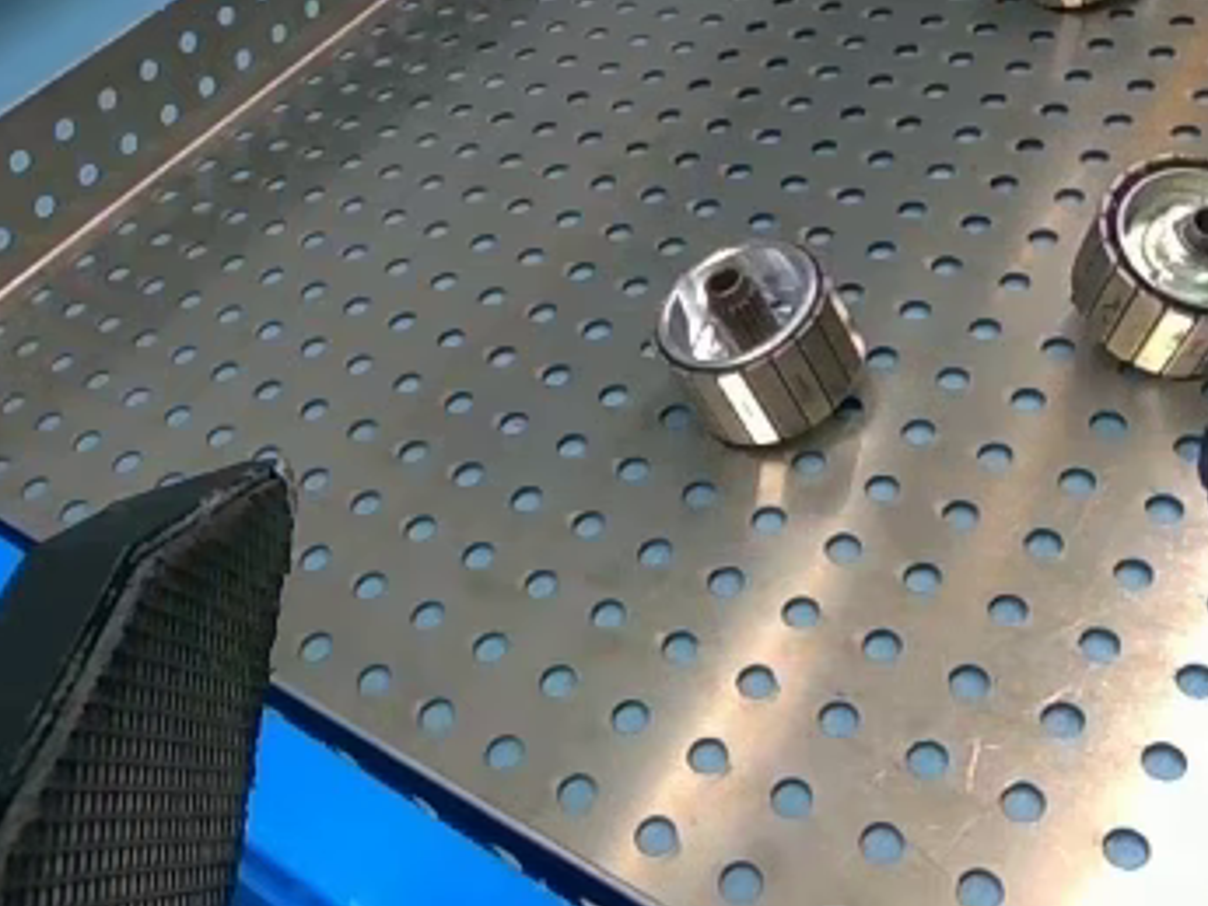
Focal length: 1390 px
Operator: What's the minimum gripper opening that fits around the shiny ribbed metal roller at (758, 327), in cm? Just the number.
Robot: 3.6
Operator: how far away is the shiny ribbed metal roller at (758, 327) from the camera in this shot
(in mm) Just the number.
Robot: 286
